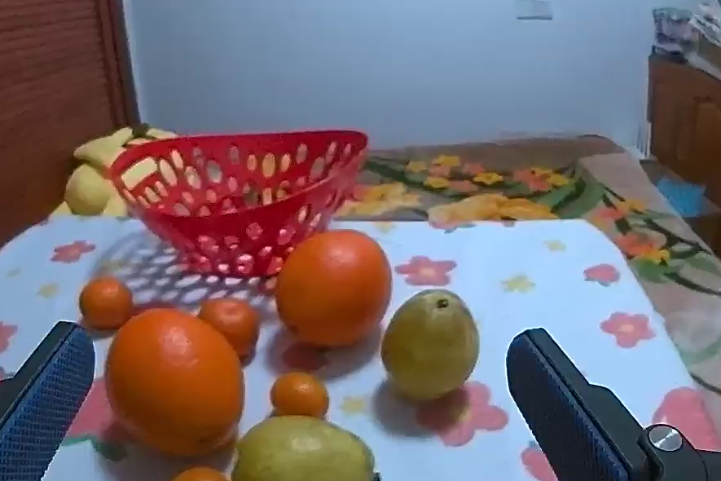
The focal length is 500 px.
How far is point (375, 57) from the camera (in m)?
2.192
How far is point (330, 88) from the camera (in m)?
2.285
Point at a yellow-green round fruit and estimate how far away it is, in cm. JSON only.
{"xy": [428, 342], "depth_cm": 25.3}
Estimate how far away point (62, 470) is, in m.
0.238
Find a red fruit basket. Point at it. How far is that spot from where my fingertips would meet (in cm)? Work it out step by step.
Where the fingertips would meet: at (304, 319), depth ≈ 12.9 cm
Red fruit basket: at (225, 228), depth ≈ 37.6 cm
Forward = object depth − fingertip depth = 37.6 − 12.9 = 24.7 cm
Right of the fingertips ≈ -5.8 cm
Down from the fingertips ≈ -0.1 cm
Distance = √(forward² + right² + down²) = √(24.7² + (-5.8)² + (-0.1)²) = 25.4 cm
